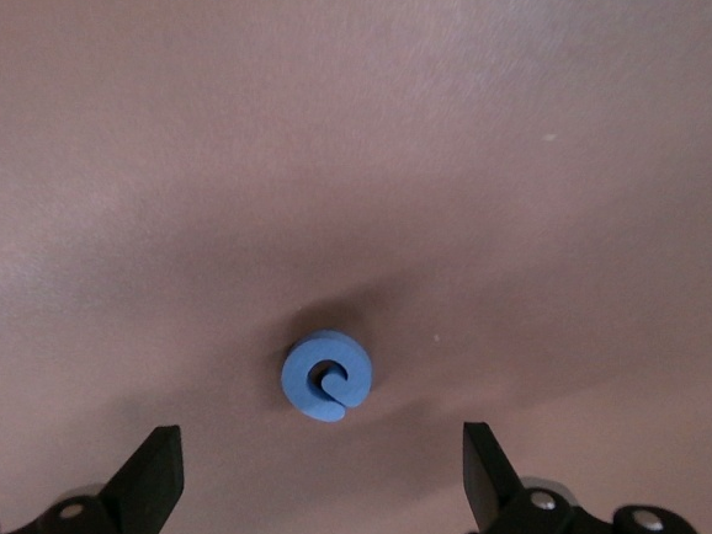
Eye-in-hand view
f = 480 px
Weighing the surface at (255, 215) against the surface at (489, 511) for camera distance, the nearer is the surface at (489, 511).
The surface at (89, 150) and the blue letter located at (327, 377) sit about 11.2 centimetres from each other.
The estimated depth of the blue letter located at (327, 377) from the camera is 16.9 centimetres.
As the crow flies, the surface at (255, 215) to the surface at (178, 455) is 8.0 centimetres.
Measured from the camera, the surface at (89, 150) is 15.8 centimetres away.
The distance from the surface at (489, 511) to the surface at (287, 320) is 8.9 centimetres.
